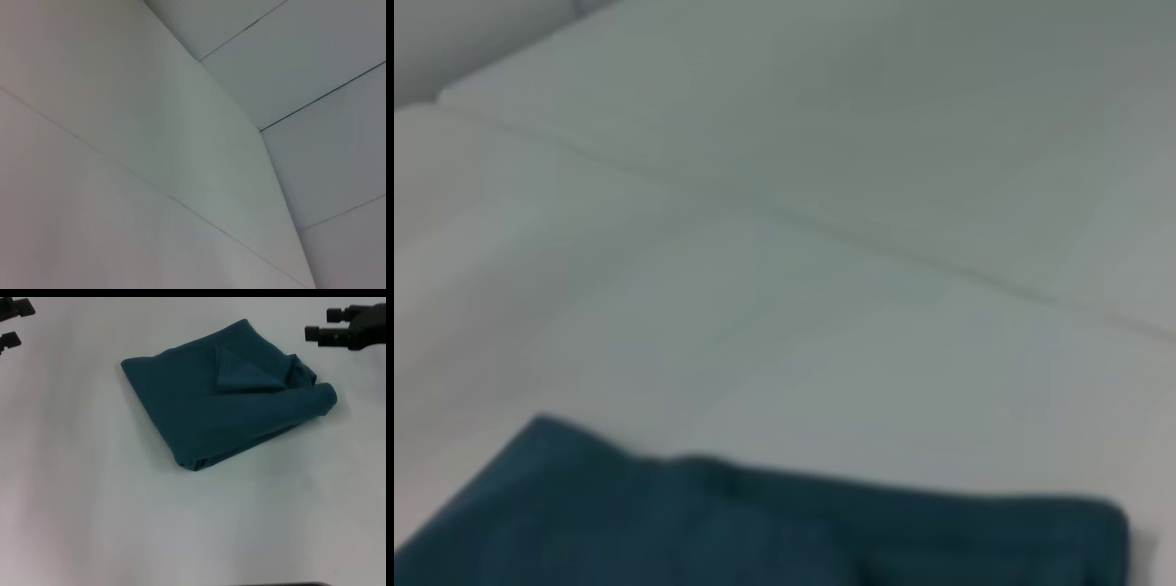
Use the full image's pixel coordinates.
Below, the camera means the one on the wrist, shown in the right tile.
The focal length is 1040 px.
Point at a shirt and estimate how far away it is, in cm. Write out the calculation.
Location: (738, 528)
Edges: (451, 501), (1106, 501)
Size in pixels = 1106 - 451 = 655 px
Real size ≈ 26.3 cm
Depth = focal length * real size / size in pixels = 1040 * 26.3 / 655 = 41.8 cm
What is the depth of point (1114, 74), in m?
0.674
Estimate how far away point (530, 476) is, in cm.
44.4
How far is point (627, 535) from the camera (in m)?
0.406
